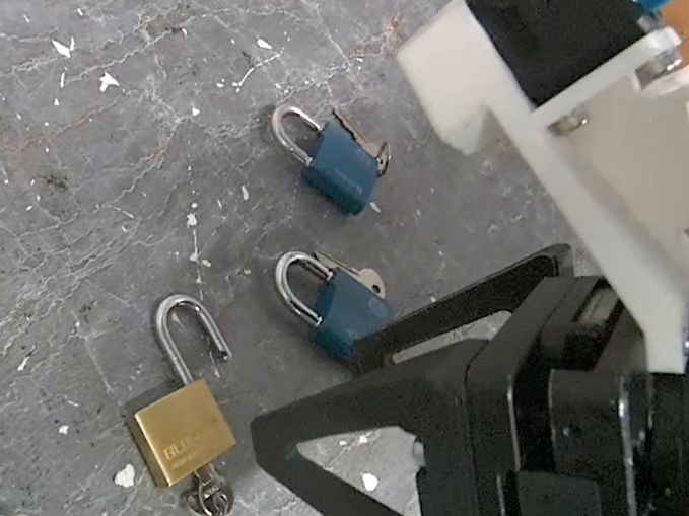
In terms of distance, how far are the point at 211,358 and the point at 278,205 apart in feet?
0.302

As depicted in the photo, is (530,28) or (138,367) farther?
(138,367)

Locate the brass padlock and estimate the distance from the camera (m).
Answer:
(182, 434), 0.239 m

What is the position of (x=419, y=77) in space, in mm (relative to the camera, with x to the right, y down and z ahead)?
(16, -41, 177)

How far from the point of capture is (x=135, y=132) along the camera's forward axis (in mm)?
299

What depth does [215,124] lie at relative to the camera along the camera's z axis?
33.3cm

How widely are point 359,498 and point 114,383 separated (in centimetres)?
10.1

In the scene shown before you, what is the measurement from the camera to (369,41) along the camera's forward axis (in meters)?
0.458

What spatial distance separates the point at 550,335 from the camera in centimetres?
17.2

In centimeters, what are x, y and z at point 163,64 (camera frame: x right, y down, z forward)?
(-9.0, -9.0, 32.9)

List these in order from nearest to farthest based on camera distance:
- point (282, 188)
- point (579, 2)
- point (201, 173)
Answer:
point (579, 2)
point (201, 173)
point (282, 188)

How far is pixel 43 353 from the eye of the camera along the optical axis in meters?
0.225

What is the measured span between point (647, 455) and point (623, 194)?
0.175 ft

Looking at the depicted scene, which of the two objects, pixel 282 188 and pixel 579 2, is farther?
pixel 282 188

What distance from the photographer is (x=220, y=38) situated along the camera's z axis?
365mm

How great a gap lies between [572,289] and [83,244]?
170mm

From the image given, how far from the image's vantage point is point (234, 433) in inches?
10.44

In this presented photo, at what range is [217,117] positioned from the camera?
13.25 inches
